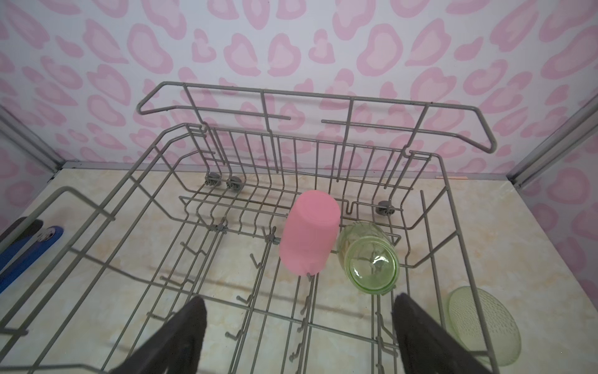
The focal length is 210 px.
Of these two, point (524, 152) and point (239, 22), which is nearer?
point (239, 22)

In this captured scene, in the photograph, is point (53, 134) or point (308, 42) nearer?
point (308, 42)

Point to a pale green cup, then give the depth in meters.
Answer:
(500, 328), 0.259 meters

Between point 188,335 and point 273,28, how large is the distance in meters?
0.378

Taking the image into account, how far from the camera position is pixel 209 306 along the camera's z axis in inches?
13.80

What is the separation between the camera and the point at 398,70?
0.360 meters

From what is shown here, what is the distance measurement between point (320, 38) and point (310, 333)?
1.419 feet

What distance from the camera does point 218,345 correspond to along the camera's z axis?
320 millimetres

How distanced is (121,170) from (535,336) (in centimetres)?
88.3

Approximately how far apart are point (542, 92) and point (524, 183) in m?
0.228

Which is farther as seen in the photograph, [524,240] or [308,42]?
[524,240]

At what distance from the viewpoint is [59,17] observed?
1.073ft

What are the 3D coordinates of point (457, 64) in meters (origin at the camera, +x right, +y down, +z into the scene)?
(0.267, -0.193, 0.348)

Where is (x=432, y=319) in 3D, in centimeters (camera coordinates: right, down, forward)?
(4.8, 4.4, 7.5)

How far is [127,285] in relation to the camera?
371 millimetres

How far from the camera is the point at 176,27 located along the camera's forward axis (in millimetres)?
330

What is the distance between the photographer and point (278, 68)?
36.9cm

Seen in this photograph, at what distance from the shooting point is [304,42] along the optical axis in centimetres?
33.8
